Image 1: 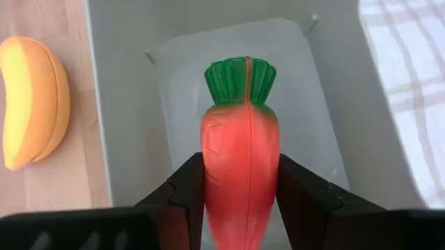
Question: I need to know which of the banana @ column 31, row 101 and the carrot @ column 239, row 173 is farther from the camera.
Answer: banana

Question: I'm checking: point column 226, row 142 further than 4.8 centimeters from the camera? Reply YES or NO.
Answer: YES

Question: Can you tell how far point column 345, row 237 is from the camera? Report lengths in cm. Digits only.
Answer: 5.3

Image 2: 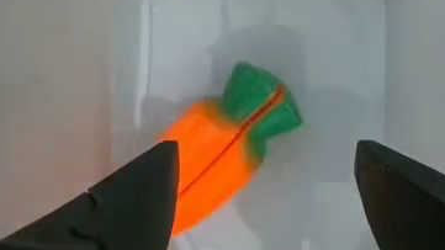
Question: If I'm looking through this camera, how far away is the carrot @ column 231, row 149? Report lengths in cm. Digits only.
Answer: 14.5

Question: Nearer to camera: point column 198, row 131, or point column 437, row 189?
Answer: point column 437, row 189

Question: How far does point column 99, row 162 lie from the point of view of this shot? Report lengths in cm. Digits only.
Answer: 17.6

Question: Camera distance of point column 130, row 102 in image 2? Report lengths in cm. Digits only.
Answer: 18.1

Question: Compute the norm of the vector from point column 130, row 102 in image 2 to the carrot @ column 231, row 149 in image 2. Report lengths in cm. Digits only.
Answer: 6.0

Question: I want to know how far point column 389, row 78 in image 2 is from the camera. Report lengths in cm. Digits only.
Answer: 16.8

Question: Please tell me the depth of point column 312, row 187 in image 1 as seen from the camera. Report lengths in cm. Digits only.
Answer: 7.1

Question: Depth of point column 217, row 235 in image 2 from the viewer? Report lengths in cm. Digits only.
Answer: 18.4

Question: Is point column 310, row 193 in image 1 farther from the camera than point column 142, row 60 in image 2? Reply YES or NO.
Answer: NO

